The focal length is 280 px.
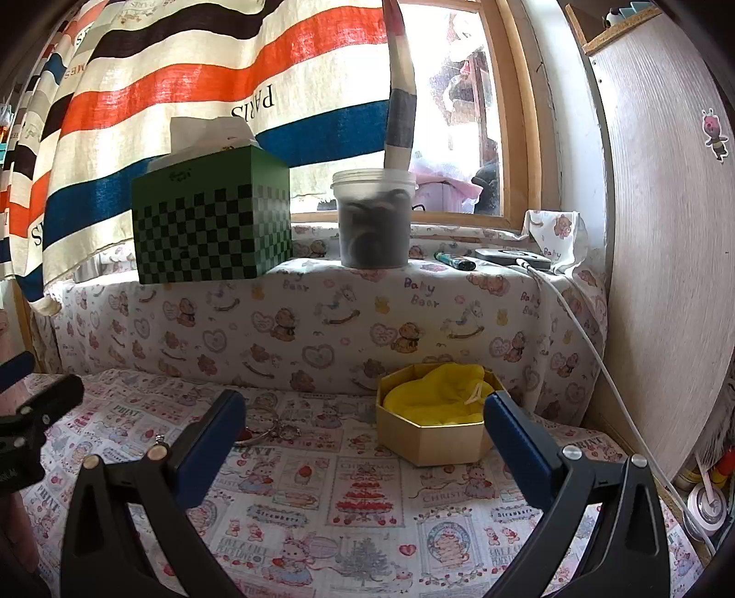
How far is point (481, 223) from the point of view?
403 millimetres

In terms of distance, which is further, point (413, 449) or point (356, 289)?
point (356, 289)

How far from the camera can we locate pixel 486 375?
0.267 meters

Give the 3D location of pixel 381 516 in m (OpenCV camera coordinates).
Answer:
(0.011, 0.144, 0.158)

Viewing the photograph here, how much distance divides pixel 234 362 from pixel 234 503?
0.188 m

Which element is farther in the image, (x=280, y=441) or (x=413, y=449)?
(x=280, y=441)

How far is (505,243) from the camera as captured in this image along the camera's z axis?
0.366 m

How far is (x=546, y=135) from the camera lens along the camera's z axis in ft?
1.017

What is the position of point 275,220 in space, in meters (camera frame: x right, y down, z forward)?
(-0.103, -0.102, 0.298)

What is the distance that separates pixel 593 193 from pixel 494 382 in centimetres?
29.0

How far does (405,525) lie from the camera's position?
14.9 centimetres

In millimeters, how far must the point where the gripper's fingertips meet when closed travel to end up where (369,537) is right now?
113

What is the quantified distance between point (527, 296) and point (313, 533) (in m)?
0.298

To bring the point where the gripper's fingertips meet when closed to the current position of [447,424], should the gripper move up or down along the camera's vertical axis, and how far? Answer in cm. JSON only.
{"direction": "down", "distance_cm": 5.6}

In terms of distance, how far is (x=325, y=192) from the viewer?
341 mm

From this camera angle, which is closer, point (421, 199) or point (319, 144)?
point (319, 144)

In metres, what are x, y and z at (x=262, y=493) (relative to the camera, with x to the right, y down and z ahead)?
(-0.079, 0.140, 0.171)

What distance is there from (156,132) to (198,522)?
0.434m

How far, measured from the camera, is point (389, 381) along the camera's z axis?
0.281 meters

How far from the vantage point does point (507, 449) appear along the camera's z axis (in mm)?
80

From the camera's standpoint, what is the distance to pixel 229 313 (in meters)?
0.293

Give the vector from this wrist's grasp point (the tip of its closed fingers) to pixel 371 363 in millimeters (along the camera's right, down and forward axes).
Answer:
(5, 21, 175)

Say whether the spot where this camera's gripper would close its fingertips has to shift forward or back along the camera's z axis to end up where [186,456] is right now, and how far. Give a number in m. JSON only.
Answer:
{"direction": "back", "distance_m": 0.070}

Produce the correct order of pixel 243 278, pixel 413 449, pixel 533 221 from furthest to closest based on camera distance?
1. pixel 533 221
2. pixel 243 278
3. pixel 413 449

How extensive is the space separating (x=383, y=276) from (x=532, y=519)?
9.88 inches

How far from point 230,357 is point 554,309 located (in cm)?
38.4

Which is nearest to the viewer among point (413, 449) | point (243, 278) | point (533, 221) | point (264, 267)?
point (413, 449)
